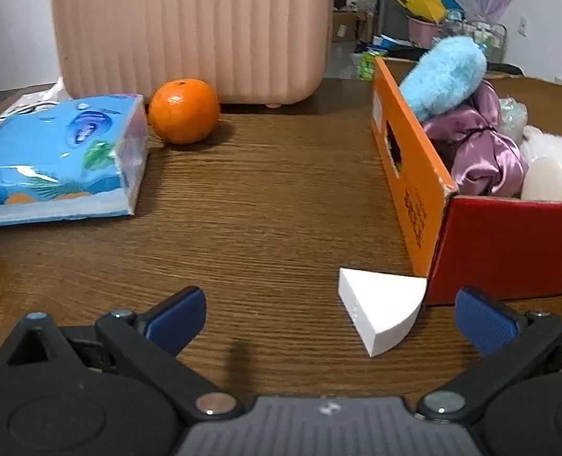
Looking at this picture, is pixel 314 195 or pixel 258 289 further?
pixel 314 195

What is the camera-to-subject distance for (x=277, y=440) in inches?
2.10

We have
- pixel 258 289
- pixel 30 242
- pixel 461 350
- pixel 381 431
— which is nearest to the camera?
pixel 381 431

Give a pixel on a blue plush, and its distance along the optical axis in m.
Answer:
(445, 74), 0.232 m

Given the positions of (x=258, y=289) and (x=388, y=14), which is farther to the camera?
(x=388, y=14)

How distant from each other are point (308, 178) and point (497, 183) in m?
0.139

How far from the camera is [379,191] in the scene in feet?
0.921

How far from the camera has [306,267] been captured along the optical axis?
0.733 feet

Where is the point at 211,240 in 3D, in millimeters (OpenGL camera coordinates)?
(-43, -8, -243)

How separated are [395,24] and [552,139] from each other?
2.756 metres

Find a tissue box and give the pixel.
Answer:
(55, 157)

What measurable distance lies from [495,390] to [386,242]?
0.180m

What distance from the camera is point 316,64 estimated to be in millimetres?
358

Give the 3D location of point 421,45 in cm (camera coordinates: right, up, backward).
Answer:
(91.5, 121.6, -228.1)

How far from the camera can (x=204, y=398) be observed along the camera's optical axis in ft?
0.216

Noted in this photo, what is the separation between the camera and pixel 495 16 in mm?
1657

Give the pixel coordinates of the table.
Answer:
[256, 210]

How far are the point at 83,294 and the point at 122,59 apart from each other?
265 mm

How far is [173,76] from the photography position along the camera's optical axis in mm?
369

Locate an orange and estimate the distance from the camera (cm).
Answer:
[184, 111], 31.3 cm

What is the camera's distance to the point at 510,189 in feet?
0.743
